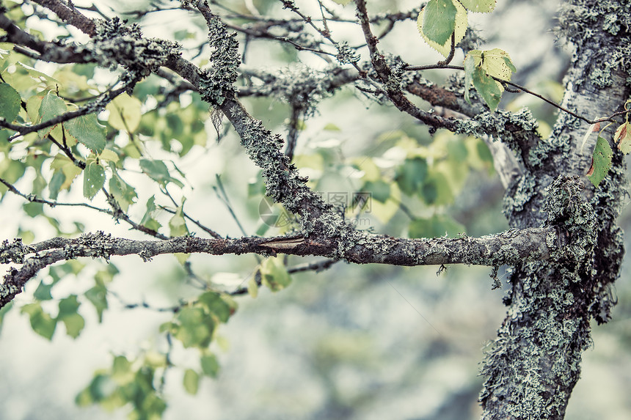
The thin twig seen at (526, 91) is how far from the camera?

42.7 centimeters

Along the viewing direction, how far away is pixel (220, 83)?

46.9 centimeters

How far back from the lens is the green leaf seen at (486, 73)?

42.4 centimeters

Report the point-to-point distance between the thin twig seen at (526, 91) and the green leaf seen at (486, 73).

3.1 centimeters

